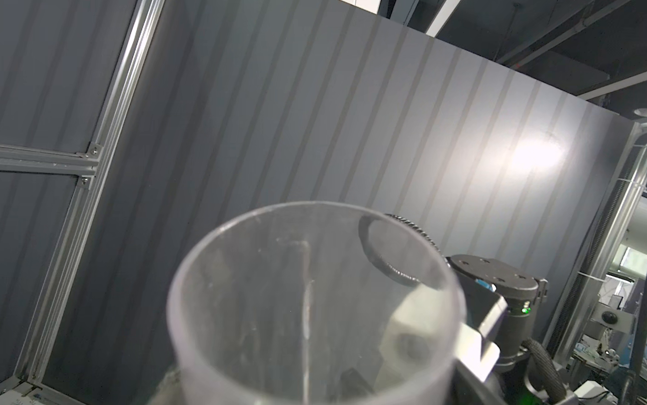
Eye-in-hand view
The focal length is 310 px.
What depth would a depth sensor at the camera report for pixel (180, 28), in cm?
Somewhere near 63.5cm.
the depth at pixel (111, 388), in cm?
About 67.9cm.
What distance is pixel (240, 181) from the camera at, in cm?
Close to 64.8cm.
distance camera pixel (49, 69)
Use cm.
I'd estimate 48.8cm.
